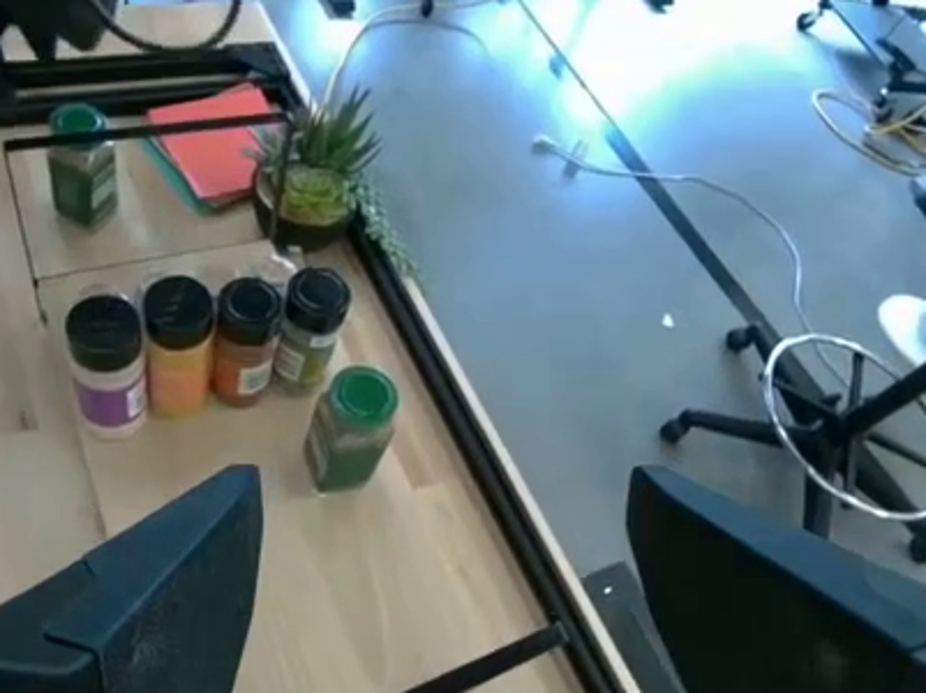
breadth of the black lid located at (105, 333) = 43mm
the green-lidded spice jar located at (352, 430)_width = 53mm
